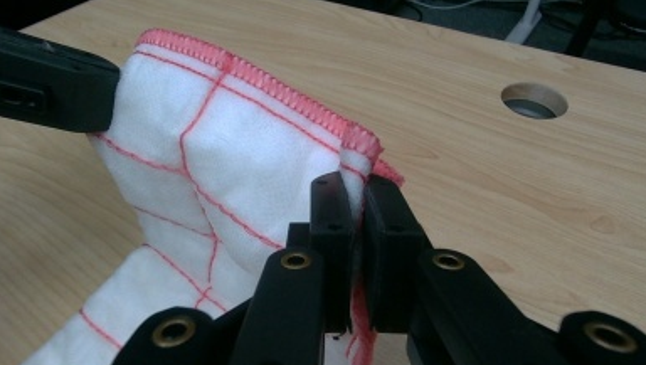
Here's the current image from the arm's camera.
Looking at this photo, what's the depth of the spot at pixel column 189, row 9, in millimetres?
459 millimetres

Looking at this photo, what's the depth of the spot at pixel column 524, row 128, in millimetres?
279 millimetres

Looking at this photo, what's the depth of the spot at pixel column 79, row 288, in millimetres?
204 millimetres

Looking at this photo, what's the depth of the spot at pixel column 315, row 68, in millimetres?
350 millimetres

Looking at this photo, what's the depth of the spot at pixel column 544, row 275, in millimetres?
199 millimetres

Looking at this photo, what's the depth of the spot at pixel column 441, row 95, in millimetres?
312 millimetres

